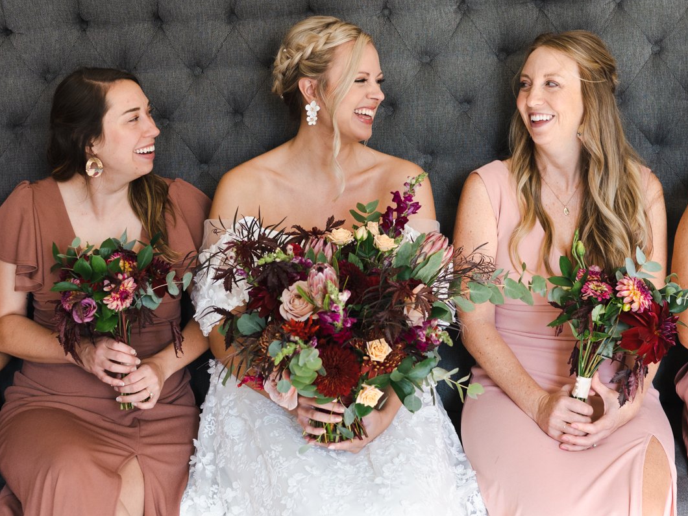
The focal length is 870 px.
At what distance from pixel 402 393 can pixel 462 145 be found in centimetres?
119

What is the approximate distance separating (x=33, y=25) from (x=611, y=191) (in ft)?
6.63

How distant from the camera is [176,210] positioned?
2814 millimetres

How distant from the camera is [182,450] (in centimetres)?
254

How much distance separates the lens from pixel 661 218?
2.71 m

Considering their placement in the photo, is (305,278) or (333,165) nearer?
(305,278)

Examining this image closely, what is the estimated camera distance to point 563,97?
8.72ft

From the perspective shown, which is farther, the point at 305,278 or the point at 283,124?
the point at 283,124

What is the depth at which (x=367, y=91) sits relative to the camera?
108 inches

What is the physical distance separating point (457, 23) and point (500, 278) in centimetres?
117

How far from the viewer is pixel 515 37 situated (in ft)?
9.74

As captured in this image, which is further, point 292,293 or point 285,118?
point 285,118

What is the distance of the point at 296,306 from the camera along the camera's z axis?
6.39 feet

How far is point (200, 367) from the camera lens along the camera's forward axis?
296 centimetres

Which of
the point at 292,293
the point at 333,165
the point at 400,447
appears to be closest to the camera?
the point at 292,293

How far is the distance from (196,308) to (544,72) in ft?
4.25

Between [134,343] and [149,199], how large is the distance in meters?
0.46

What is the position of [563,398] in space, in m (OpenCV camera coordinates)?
(0.61, 0.39, 2.40)

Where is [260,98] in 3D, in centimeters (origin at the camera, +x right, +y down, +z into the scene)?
(-29, -55, 299)

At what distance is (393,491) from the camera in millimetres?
2150

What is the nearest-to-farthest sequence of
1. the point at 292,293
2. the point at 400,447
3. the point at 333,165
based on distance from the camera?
the point at 292,293
the point at 400,447
the point at 333,165

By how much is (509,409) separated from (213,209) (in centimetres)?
112

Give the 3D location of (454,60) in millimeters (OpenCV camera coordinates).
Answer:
(378, -679, 2956)
